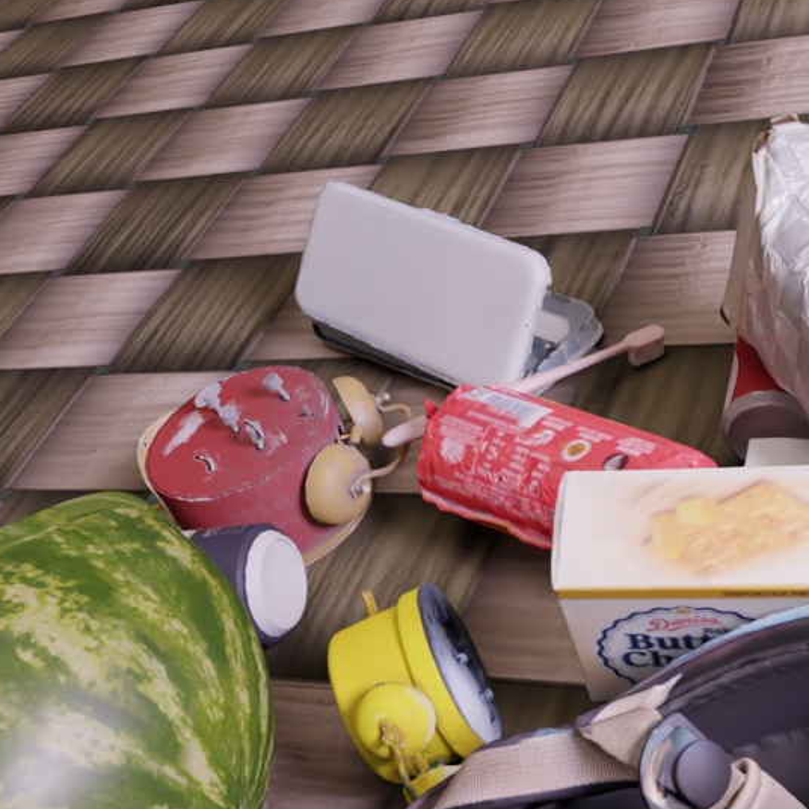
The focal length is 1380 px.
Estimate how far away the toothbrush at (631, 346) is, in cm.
78.8
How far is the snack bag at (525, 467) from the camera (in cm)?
70.7
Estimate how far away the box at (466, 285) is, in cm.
85.6
